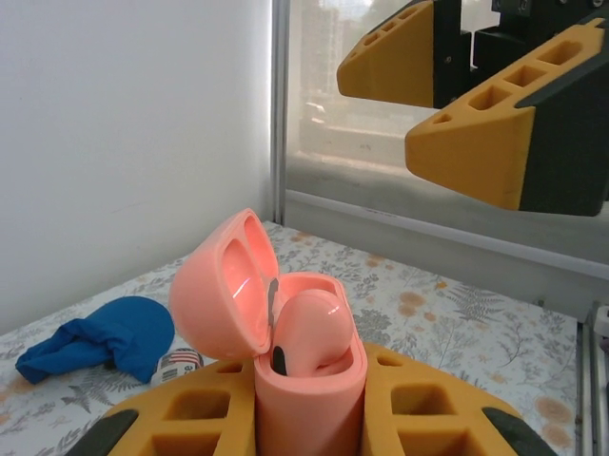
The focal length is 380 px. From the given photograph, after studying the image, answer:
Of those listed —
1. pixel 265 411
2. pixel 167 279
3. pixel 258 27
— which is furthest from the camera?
pixel 258 27

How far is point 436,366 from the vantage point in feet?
1.723

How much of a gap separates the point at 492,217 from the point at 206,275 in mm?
835

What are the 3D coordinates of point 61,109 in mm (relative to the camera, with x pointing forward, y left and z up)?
(575, 371, 184)

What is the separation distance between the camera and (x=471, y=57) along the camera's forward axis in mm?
223

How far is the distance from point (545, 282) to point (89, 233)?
2.916 feet

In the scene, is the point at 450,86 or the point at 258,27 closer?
the point at 450,86

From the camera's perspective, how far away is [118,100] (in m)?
0.642

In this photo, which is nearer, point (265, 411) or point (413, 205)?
point (265, 411)

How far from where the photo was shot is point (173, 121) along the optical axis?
2.429 ft

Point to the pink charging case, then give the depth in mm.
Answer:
[304, 380], 63 mm

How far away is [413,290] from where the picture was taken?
0.712 m

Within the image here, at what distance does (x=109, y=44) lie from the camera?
607mm

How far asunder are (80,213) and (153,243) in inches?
6.54

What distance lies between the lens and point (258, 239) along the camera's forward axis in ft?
0.340

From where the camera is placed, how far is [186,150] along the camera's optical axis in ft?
2.572

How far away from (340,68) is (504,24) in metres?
0.086

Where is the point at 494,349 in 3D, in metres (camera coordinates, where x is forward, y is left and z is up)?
(0.562, -0.293, -0.183)
